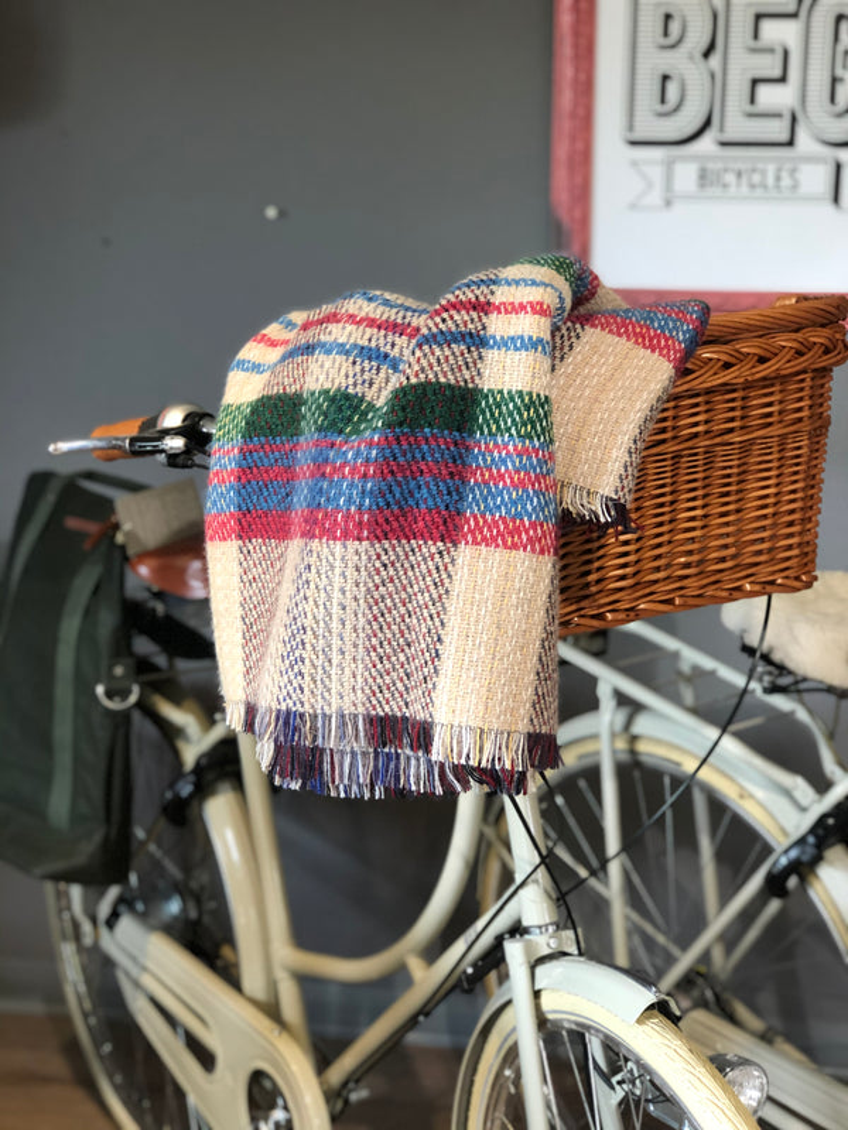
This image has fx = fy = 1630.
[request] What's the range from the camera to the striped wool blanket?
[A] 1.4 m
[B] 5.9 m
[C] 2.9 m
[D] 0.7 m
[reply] A
